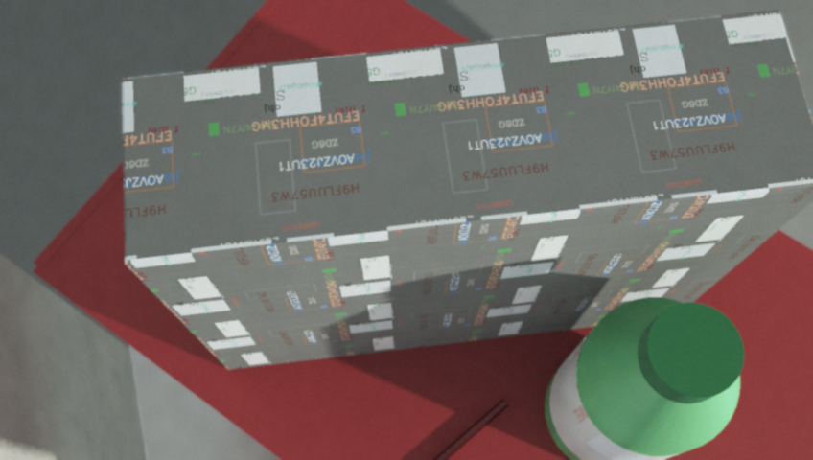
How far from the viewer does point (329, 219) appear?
0.851 ft

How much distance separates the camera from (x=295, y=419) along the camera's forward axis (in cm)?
40.0

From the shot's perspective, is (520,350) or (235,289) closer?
(235,289)

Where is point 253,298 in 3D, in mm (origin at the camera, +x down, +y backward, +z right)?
(23, -304, -52)

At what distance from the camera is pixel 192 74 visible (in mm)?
275

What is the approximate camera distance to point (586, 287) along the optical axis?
345mm

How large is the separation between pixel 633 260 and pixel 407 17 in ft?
0.695

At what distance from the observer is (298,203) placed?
0.261 meters

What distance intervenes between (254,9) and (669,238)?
1596mm

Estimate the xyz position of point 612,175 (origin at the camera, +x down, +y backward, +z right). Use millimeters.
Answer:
(-16, -264, 61)

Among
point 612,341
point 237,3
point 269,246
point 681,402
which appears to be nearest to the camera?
point 269,246

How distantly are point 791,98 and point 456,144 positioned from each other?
4.07 inches

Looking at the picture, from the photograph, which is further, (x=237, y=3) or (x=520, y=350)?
(x=237, y=3)

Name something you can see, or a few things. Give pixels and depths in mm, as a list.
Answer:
- bottle [646, 382]: 291 mm

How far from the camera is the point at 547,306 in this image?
366 millimetres

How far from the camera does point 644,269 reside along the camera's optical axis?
330 mm

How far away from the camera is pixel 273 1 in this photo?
1.550 ft

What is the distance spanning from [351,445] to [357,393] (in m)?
0.023
